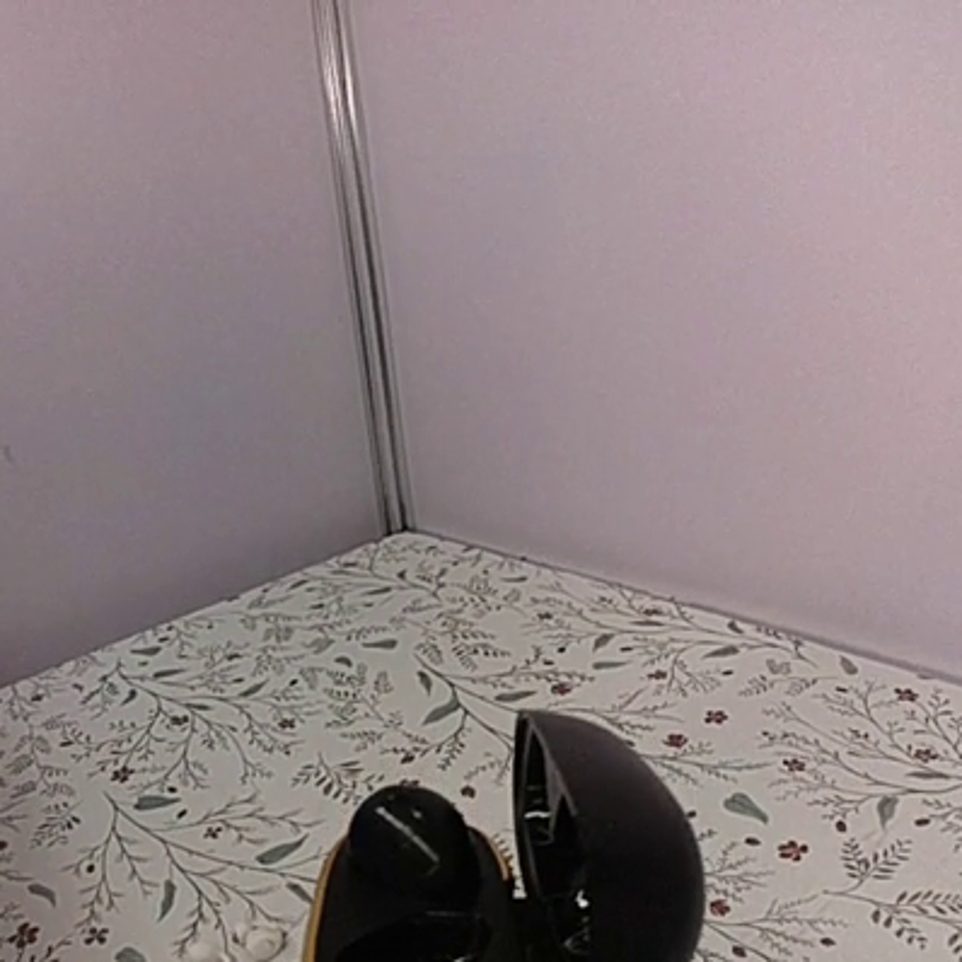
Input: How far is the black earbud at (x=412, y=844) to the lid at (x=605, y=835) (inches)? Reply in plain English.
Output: I'd say 0.9 inches.
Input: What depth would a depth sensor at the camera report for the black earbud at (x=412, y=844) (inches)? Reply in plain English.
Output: Approximately 3.6 inches.
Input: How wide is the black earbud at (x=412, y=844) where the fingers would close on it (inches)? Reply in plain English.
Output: I'd put it at 0.6 inches.
